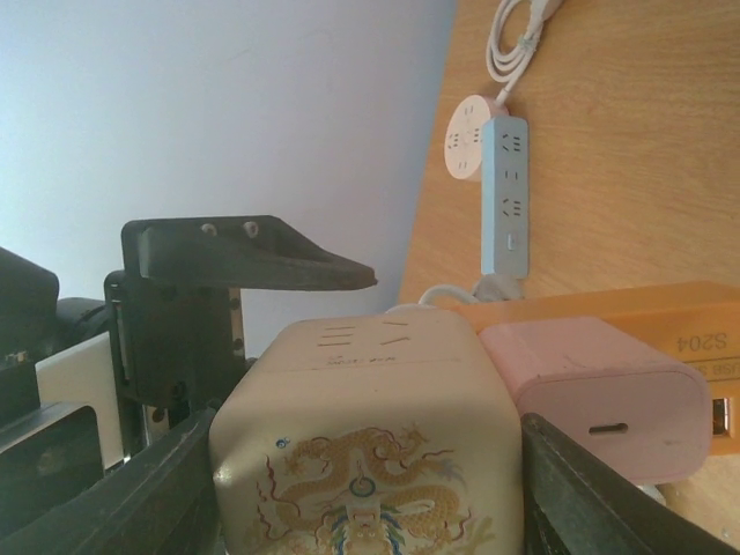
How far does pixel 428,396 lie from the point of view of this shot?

~7.8 cm.

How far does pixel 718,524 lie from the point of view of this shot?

~29.8 cm.

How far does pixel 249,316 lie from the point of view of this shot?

~77.8 cm.

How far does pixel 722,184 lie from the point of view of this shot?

~30.6 cm.

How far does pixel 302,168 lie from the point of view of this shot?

~71.5 cm.

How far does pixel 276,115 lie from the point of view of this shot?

~67.5 cm.

